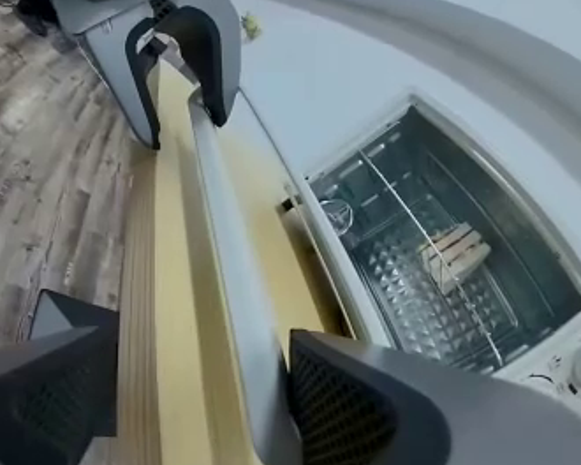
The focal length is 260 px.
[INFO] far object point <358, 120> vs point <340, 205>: Point <358, 120>.
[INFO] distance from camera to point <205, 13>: 14.1 centimeters.
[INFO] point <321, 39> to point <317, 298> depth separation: 94.6 centimeters.
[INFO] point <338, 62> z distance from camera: 108.2 centimeters.
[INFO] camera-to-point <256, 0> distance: 206.5 centimeters.
